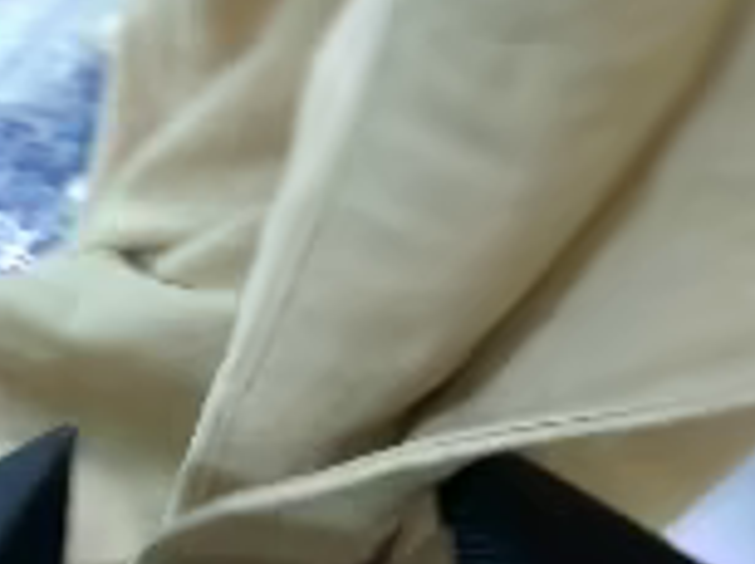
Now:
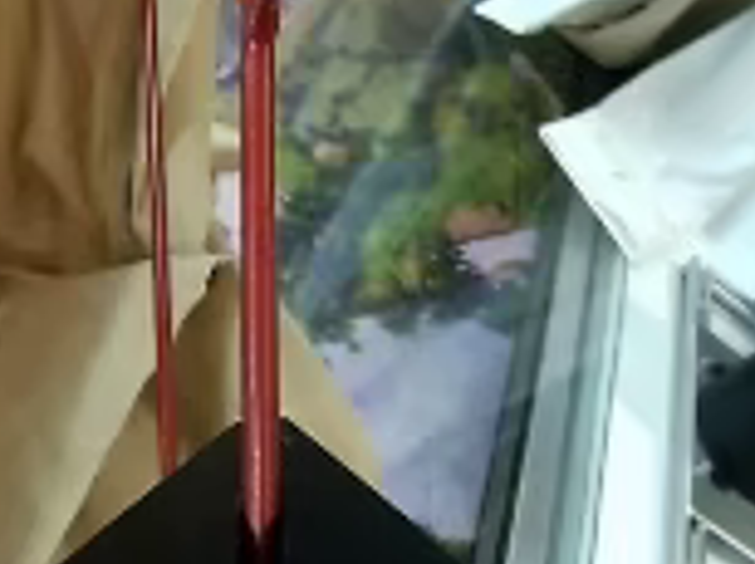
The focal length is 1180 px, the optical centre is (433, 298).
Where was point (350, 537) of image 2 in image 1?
on the gripper
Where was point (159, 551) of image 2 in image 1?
on the gripper
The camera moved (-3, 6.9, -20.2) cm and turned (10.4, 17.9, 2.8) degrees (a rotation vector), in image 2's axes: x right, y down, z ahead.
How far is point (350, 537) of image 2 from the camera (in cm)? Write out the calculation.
In image 1: it moves with the camera, so can't triangulate
Depth by eye ≈ 12.3 cm
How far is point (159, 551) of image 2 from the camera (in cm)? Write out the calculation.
In image 1: it moves with the camera, so can't triangulate
Depth by eye ≈ 11.9 cm
